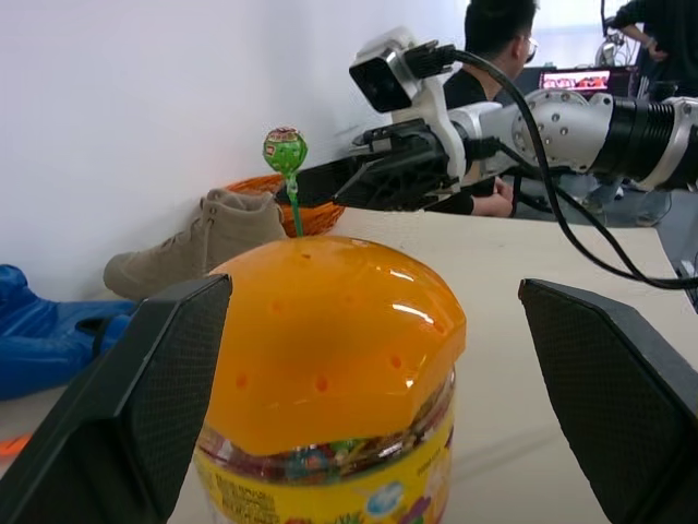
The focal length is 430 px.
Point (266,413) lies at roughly 14.7 cm from the camera.
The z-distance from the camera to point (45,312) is 48.4 cm.
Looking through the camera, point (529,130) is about 28.6 cm away.
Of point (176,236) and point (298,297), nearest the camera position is point (298,297).
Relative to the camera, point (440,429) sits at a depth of 18.9 cm.
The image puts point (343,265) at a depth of 19.0 cm.
